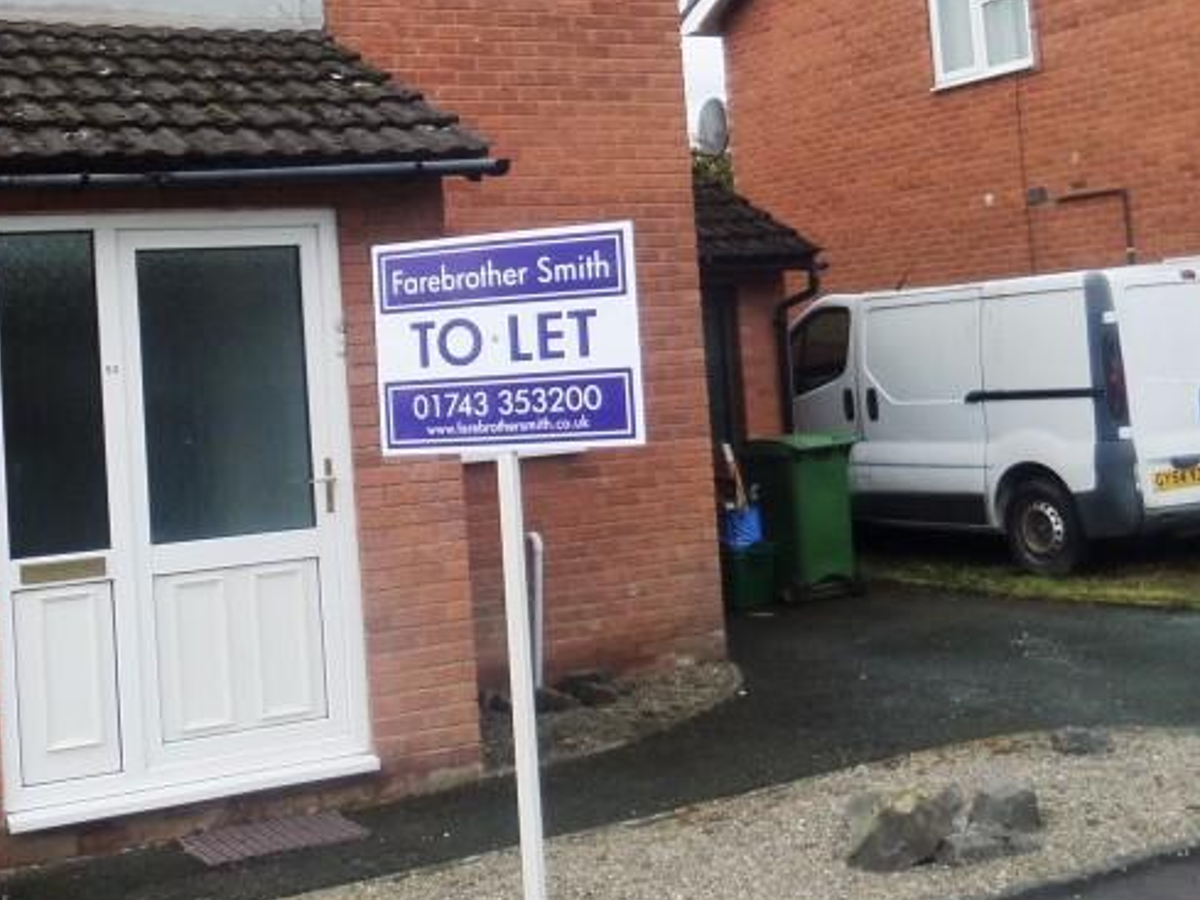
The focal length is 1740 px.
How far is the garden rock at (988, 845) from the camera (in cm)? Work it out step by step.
Endpoints: (949, 847), (1040, 837)
Real size: about 27.0 cm
Apparent size = sqrt((1040 - 949)^2 + (847 - 837)^2) = 92 px
Distance from the camera = focal length * real size / apparent size = 1740 * 27.0 / 92 = 510.7 cm
